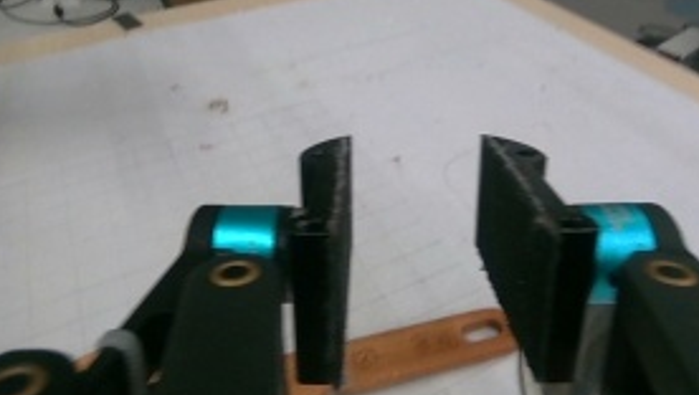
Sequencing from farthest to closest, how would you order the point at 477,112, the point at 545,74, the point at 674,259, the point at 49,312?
the point at 545,74
the point at 477,112
the point at 49,312
the point at 674,259

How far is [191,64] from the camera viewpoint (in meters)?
0.500

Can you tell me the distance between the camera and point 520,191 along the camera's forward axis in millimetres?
82

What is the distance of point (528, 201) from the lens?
0.262 ft

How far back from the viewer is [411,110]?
0.427 meters

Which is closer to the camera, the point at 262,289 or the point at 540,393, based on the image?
the point at 262,289

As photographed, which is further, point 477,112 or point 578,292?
point 477,112

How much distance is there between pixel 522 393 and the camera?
0.812 feet

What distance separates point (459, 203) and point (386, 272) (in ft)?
0.240

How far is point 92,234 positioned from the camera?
33.6cm

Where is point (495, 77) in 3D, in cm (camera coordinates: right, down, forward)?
(12.4, -10.3, 46.2)

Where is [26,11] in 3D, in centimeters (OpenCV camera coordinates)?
(-133.6, -77.3, 224.6)

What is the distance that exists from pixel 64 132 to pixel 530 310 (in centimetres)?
42.7

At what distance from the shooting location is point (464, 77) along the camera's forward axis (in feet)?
1.521

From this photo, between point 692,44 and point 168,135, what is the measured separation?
5.409ft

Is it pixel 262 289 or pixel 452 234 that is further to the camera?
pixel 452 234

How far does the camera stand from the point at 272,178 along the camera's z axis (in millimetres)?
370

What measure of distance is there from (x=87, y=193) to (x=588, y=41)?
44.9 centimetres

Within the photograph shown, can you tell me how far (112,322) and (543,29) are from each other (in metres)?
0.459

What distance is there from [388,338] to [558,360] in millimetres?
191

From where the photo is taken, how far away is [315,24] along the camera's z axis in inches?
22.01

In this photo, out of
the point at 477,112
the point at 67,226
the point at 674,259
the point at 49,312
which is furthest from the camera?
the point at 477,112

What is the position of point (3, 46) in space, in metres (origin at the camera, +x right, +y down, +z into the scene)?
(-0.349, -0.153, 0.551)
